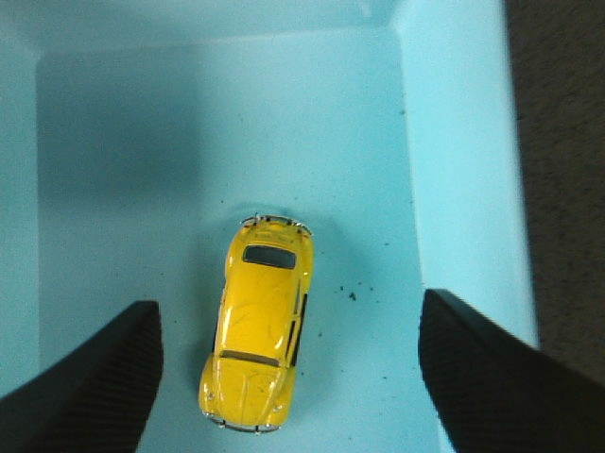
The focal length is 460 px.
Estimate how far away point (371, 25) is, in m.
0.276
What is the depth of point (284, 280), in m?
0.228
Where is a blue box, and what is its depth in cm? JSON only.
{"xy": [112, 142], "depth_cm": 27.3}
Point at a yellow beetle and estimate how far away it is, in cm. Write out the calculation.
Pixel: (257, 327)
Edge pixels: (219, 314), (301, 332)
Size in pixels = √((301 − 219)² + (332 − 314)²) = 84 px
Real size ≈ 4.1 cm
Depth = focal length × real size ÷ size in pixels = 460 × 4.1 ÷ 84 = 22.5 cm
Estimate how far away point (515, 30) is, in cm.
28.2
